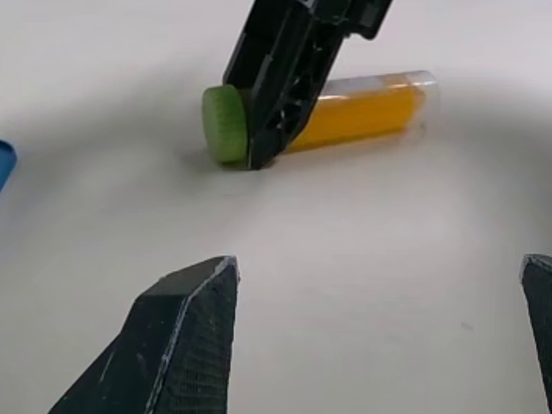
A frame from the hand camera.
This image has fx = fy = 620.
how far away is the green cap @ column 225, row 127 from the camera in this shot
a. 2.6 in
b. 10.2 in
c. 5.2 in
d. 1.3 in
b

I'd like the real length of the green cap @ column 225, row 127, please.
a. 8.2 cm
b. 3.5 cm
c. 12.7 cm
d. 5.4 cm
b

